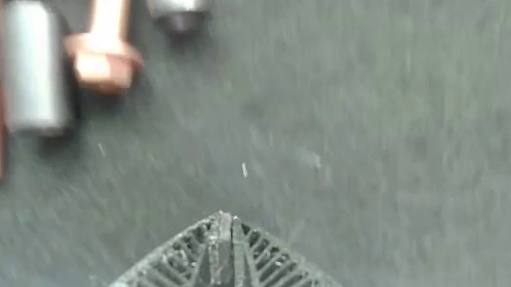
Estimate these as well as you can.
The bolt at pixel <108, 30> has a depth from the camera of 0.134m.
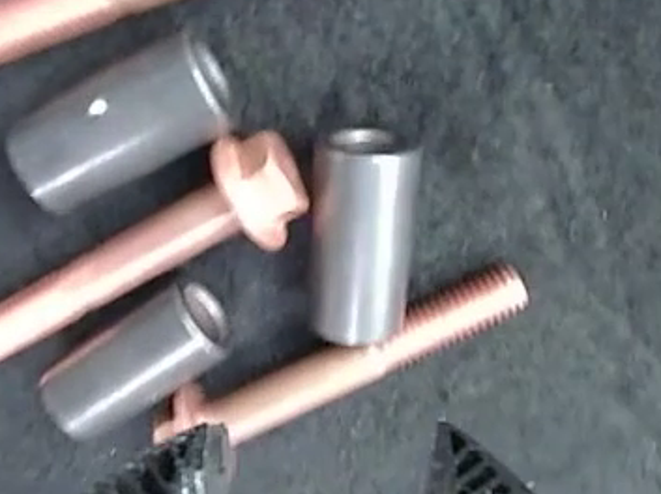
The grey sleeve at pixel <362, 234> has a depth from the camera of 0.153m.
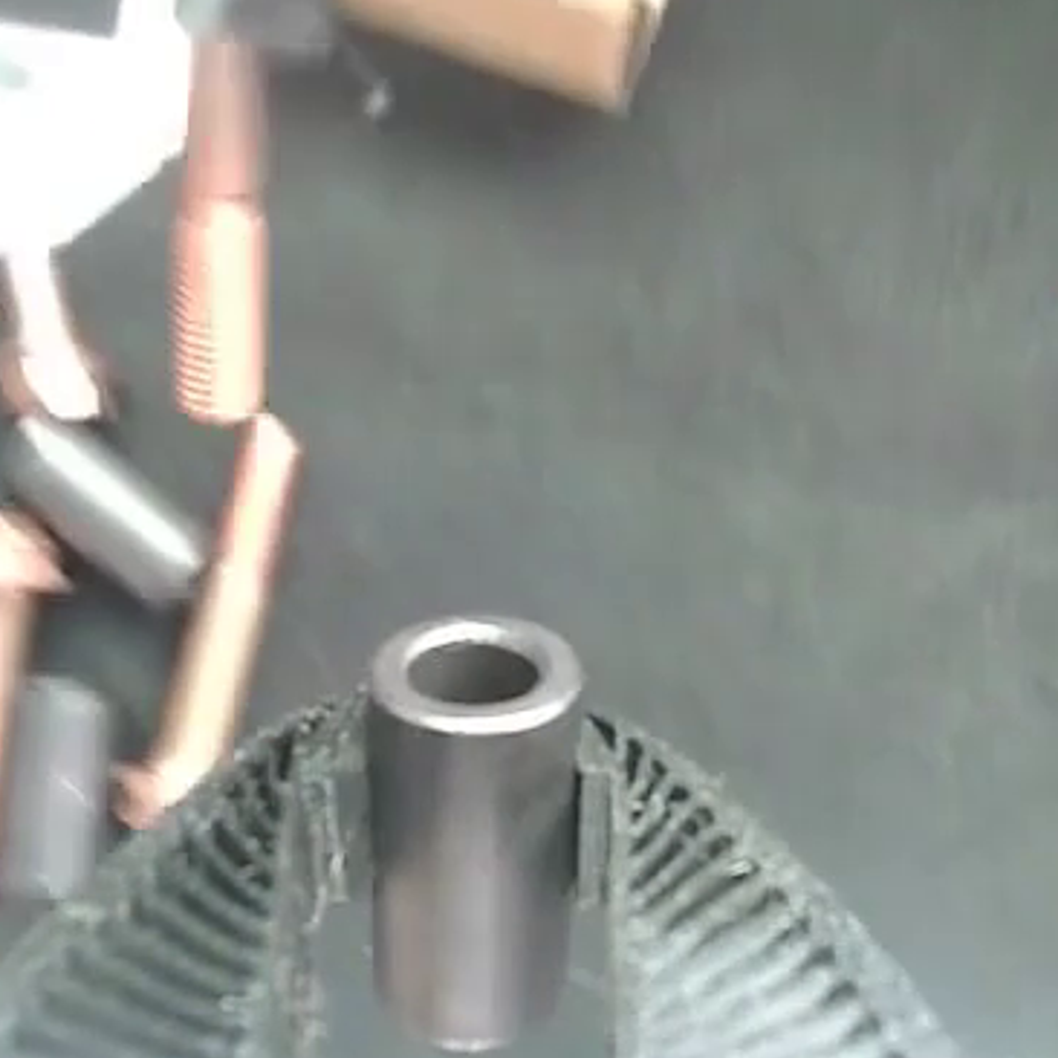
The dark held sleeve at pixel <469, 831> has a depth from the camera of 0.116m.
